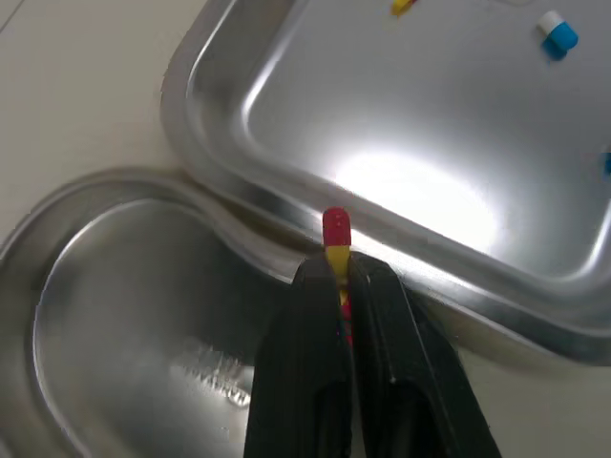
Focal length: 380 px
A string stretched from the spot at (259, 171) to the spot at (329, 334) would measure 4 in.
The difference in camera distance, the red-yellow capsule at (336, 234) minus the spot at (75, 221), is -2 in.
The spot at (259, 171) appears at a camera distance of 6 in.
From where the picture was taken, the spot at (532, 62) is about 7 in away.
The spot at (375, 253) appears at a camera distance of 5 in.
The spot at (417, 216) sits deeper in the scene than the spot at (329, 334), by 4 in.
